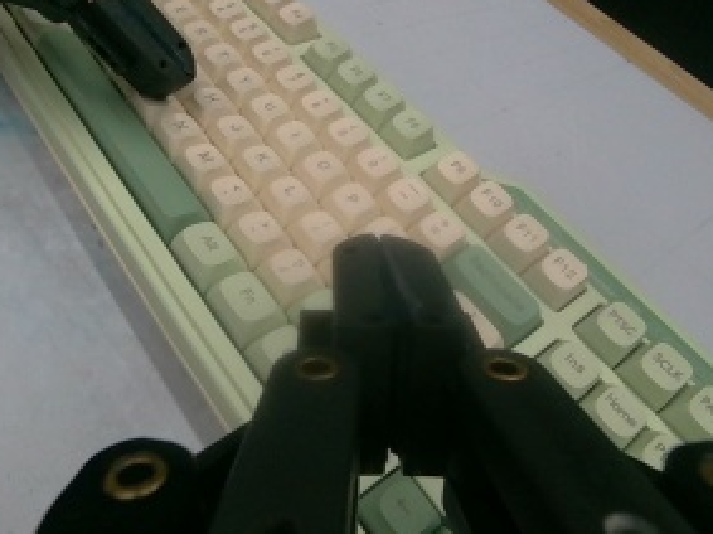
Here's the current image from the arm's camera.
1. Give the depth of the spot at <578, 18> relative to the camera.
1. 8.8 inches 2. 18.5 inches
2
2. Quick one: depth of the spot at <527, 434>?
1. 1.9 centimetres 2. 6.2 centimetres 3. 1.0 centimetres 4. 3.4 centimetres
2
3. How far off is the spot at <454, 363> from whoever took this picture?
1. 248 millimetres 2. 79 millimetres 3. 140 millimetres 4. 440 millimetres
2
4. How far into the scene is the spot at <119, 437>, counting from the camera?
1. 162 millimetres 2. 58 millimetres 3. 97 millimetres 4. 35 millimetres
1
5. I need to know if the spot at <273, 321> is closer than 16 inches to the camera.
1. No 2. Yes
2
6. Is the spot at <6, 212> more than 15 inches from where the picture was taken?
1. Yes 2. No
2
